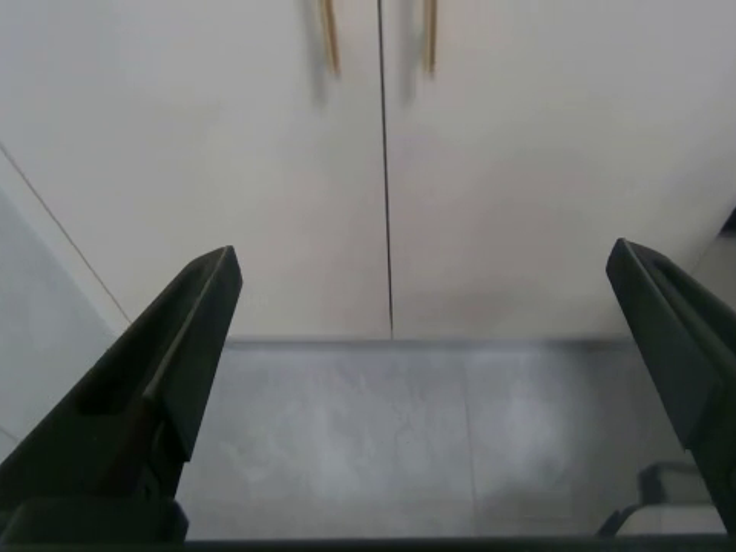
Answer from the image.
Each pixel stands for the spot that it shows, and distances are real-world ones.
The straight-line distance between the spot at (428, 91) and the spot at (200, 468) is 0.62m.
The spot at (43, 307) sits 0.63m from the camera.
Between the spot at (595, 238) and the spot at (623, 152), the one closer to the camera is the spot at (623, 152).
The estimated distance from the spot at (623, 152) to the spot at (565, 66) is 0.12m.
Looking at the spot at (565, 66) and the spot at (200, 468), what sits nearer the lens is the spot at (565, 66).
